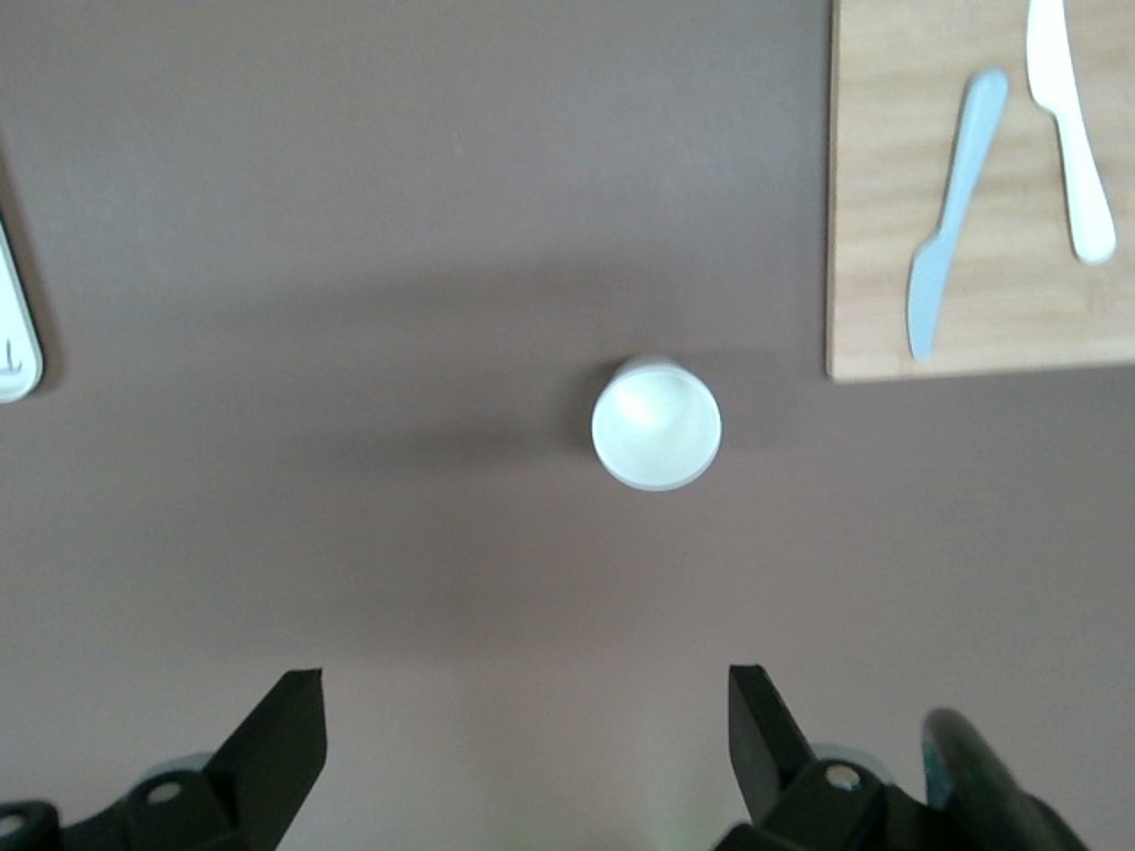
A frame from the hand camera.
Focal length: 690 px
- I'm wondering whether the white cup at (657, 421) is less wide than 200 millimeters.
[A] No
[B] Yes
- B
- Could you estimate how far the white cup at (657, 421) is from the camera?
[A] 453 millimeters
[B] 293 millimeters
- A
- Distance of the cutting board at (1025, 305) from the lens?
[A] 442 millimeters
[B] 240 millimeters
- A
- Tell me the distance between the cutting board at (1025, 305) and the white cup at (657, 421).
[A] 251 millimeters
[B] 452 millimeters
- A
